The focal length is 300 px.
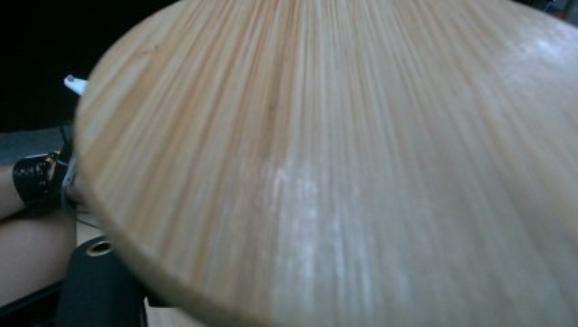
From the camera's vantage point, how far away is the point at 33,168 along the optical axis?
36.5 centimetres

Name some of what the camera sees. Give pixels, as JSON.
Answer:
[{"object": "wooden lid", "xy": [355, 149]}]

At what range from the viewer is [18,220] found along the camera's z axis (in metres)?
0.386

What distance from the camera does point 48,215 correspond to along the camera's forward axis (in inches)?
15.59

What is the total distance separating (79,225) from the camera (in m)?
0.397

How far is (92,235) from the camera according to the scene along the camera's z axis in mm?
389

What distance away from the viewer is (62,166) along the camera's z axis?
352 mm

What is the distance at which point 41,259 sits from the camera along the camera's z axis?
1.236ft

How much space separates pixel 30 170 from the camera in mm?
364
